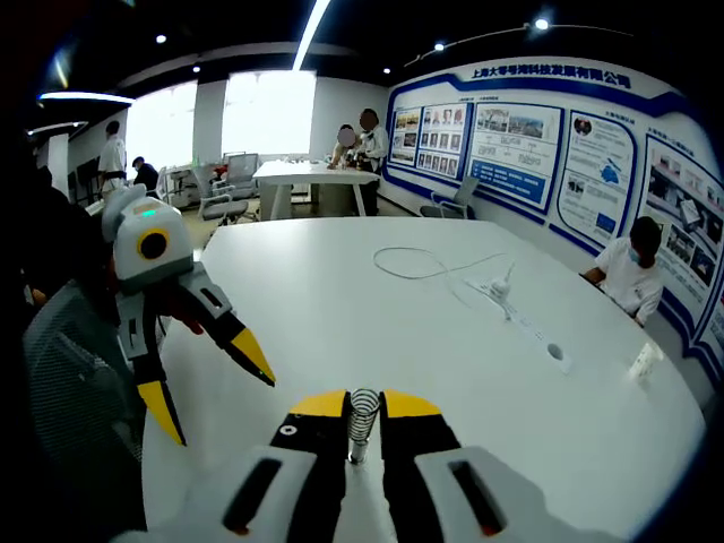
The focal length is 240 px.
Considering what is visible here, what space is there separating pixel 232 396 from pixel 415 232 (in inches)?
25.96

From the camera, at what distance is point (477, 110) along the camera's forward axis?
208.3 centimetres

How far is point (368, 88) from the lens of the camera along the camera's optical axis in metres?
3.682

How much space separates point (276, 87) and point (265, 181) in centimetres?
309.1

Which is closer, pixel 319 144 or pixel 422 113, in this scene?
pixel 422 113

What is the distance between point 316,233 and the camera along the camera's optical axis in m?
0.632

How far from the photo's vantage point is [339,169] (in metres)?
2.470

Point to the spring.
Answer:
(362, 419)

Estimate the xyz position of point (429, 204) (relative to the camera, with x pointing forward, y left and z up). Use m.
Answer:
(3.375, -0.950, 1.133)

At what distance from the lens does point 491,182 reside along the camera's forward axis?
87.34 inches

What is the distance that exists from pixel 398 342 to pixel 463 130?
3115 mm

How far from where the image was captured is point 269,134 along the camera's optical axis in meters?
3.551

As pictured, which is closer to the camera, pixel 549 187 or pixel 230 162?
pixel 549 187

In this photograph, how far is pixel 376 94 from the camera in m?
3.791

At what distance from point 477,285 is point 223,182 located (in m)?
3.158

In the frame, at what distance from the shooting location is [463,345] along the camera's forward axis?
0.318 m

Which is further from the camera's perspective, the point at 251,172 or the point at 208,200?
the point at 251,172

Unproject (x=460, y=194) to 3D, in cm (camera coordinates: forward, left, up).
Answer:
(245.9, -108.8, 98.1)
